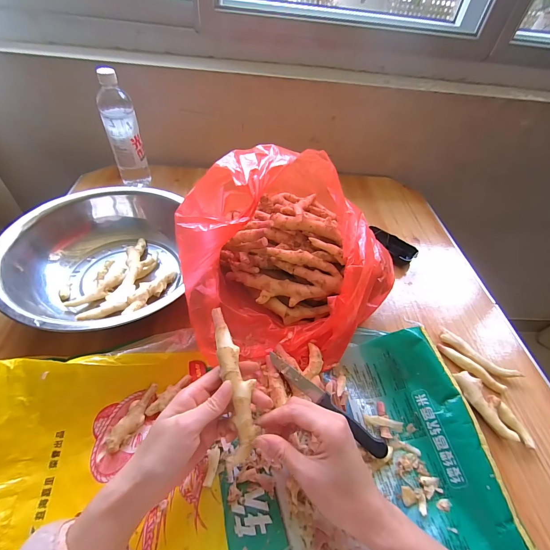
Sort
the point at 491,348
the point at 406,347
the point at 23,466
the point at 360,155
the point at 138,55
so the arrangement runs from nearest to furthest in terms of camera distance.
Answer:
the point at 23,466 < the point at 406,347 < the point at 491,348 < the point at 138,55 < the point at 360,155

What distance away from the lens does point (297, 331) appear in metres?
0.433

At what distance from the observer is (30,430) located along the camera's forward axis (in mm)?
319

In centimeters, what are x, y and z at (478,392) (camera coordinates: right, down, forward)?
(27.9, 16.1, 40.7)

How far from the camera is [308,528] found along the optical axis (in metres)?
0.304

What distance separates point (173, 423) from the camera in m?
0.273

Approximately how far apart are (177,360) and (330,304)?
221 mm

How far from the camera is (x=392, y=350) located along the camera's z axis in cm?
40.9

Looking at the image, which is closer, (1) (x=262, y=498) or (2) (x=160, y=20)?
(1) (x=262, y=498)

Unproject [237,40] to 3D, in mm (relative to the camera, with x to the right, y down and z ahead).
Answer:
(-83, -516, 658)

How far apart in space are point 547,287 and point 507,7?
4.112ft

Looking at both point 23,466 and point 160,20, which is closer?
point 23,466

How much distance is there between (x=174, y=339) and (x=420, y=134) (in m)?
0.757

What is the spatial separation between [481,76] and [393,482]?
872 mm

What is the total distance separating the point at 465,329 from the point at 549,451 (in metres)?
0.185

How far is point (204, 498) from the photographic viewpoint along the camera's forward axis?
1.015 ft

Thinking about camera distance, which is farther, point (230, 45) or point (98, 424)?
point (230, 45)

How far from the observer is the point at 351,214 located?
0.440 m

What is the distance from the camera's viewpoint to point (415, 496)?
327 mm

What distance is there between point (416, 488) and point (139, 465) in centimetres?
29.8

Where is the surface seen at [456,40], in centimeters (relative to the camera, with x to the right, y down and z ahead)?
(40.4, -52.0, 66.5)

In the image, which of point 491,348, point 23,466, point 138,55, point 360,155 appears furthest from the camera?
point 360,155

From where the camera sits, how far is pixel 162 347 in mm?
387
